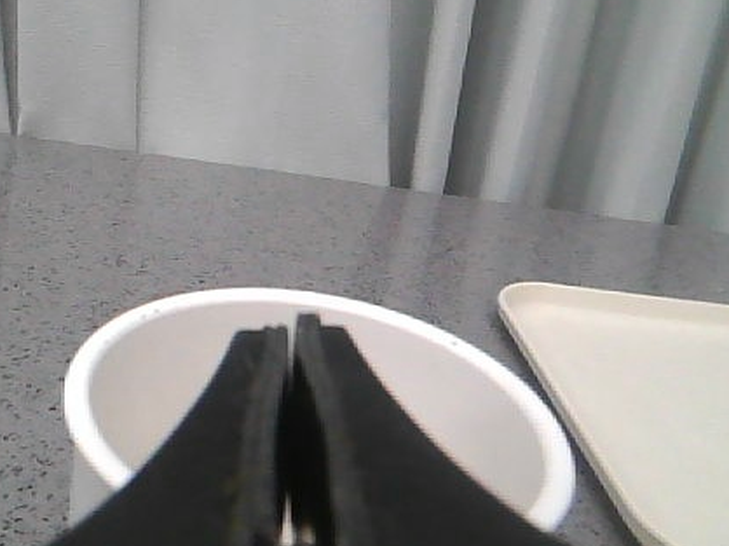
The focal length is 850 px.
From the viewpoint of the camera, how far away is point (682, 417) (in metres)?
0.38

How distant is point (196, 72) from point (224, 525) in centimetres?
57.7

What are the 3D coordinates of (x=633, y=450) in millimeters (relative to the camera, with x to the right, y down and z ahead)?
(101, 66, 346)

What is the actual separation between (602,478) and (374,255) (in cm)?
22.1

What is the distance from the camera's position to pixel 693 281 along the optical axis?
556 mm

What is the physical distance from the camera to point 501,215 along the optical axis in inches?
24.45

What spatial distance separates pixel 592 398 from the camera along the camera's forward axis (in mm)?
380

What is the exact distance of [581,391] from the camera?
1.257 feet

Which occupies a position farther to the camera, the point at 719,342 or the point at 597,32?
the point at 597,32

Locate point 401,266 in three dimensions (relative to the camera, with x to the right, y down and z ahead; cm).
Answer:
(2.1, -0.4, 49.2)

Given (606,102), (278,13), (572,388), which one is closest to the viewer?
(572,388)

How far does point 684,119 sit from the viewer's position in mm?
670

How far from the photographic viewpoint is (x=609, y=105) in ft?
2.21

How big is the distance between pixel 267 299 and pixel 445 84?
1.496ft

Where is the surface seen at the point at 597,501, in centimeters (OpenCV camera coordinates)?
(7.9, 7.7, 31.3)

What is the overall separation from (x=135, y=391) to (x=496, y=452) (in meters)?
0.08

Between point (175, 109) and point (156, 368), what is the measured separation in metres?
0.46

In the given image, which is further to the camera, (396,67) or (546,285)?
(396,67)

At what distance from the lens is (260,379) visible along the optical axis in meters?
0.10

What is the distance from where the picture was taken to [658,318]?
1.553ft

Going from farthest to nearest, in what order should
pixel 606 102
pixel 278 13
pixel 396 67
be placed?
pixel 606 102, pixel 396 67, pixel 278 13

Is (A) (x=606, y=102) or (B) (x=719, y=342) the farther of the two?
(A) (x=606, y=102)
